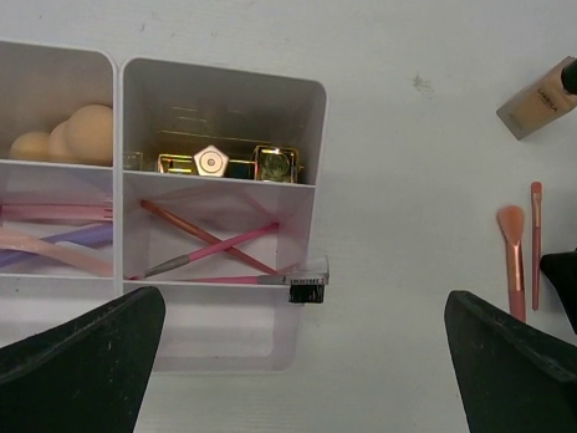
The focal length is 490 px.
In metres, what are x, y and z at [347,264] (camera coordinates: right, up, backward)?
(0.044, -0.035, -0.354)

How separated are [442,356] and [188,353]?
184 millimetres

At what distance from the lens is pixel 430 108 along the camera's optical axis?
38.8 cm

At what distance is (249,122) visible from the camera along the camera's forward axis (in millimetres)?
286

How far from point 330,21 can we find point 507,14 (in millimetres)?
161

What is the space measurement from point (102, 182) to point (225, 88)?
0.08 metres

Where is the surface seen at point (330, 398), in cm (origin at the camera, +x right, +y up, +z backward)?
(2.9, -12.8, -33.4)

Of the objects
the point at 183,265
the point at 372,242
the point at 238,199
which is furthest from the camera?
the point at 372,242

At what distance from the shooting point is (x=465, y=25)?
16.02 inches

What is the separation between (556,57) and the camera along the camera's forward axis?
415 mm

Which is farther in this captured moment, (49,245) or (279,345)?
(279,345)

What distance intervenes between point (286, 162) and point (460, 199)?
0.599 ft

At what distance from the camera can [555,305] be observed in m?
0.37

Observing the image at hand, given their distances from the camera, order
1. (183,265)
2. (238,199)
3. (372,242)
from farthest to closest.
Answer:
(372,242) > (183,265) > (238,199)

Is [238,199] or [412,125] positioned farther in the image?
[412,125]

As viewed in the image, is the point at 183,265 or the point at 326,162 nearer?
the point at 183,265

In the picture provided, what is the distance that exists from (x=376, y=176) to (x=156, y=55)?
0.18 m

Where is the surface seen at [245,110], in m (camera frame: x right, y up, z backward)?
(-0.023, 0.057, -0.267)

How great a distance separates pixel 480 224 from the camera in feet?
1.23

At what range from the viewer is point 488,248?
1.223 feet

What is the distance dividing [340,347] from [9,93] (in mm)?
252

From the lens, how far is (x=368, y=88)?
383mm

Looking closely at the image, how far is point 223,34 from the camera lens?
14.72 inches
